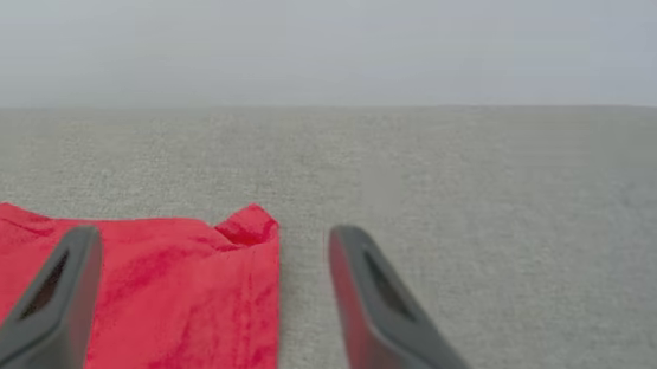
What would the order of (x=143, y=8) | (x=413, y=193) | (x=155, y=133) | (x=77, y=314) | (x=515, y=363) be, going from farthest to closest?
(x=143, y=8)
(x=155, y=133)
(x=413, y=193)
(x=515, y=363)
(x=77, y=314)

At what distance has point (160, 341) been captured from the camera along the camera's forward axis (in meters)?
0.251

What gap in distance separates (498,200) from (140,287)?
8.49 inches

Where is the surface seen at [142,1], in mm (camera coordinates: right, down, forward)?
(-191, -191, 584)

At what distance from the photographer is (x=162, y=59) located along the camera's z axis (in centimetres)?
61.6

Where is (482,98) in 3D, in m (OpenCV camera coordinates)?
(0.157, -0.089, 0.656)

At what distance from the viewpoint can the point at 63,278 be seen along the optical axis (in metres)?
0.087

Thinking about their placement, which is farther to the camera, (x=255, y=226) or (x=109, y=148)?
(x=109, y=148)

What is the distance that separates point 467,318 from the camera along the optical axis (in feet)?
0.937

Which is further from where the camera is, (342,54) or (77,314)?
(342,54)

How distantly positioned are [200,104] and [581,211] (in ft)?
1.354

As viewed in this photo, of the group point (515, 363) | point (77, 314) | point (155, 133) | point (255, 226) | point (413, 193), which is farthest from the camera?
point (155, 133)

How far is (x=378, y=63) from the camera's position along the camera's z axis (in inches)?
24.82

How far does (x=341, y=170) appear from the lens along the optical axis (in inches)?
15.37

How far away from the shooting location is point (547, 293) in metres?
0.304

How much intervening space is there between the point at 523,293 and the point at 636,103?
1.457ft

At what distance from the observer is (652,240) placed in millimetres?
343

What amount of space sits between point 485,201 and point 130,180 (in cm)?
22.0

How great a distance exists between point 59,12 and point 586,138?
1.653 ft

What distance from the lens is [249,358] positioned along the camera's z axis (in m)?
0.245

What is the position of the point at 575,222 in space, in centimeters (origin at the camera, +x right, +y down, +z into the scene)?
(13.5, 2.2, 35.4)

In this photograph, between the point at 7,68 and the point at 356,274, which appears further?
the point at 7,68

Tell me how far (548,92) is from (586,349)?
428 mm
